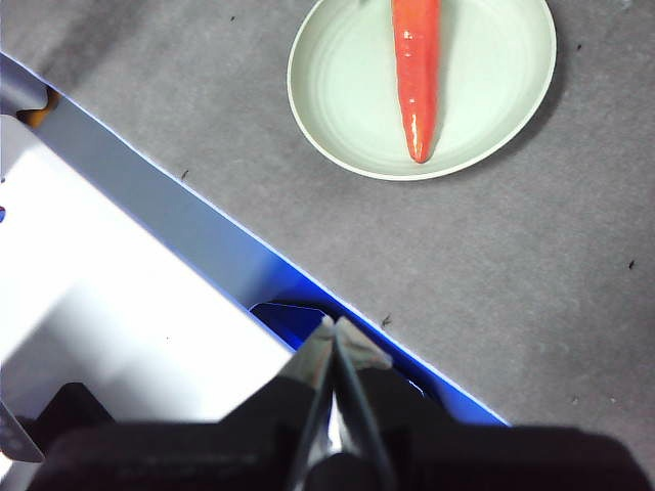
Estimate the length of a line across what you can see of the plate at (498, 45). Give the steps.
Actual span ≈ 19.1 cm
Edges: (288, 90), (546, 90)
Span in pixels = 546 - 288 = 258 px
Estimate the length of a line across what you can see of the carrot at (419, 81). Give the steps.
Actual span ≈ 3.0 cm
Edges: (397, 81), (437, 81)
Span in pixels = 437 - 397 = 40 px
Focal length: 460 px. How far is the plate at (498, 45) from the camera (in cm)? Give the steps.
Distance from the camera = focal length × actual span / span in pixels = 460 × 19.1 / 258 = 34.1 cm
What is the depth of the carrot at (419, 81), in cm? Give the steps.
Distance from the camera = focal length × actual span / span in pixels = 460 × 3.0 / 40 = 34.5 cm
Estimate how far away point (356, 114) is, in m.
0.38
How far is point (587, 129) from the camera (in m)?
0.33
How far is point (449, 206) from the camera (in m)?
0.34
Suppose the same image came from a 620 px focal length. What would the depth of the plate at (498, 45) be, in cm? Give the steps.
Distance from the camera = focal length × actual span / span in pixels = 620 × 19.1 / 258 = 45.9 cm
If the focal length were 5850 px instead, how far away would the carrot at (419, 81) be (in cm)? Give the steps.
Distance from the camera = focal length × actual span / span in pixels = 5850 × 3.0 / 40 = 438.8 cm
